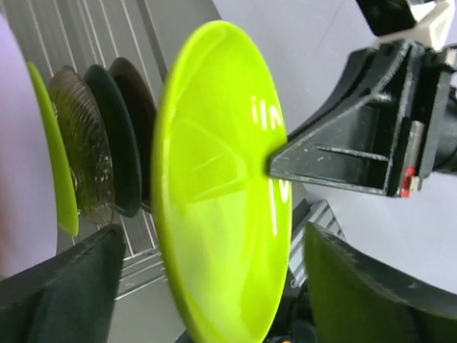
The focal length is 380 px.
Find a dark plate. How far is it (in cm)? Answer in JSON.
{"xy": [114, 115], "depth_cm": 31.1}
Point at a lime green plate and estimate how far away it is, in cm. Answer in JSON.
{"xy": [221, 214], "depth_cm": 18.7}
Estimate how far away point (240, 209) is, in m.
0.20
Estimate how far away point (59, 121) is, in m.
0.31
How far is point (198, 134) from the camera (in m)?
0.17
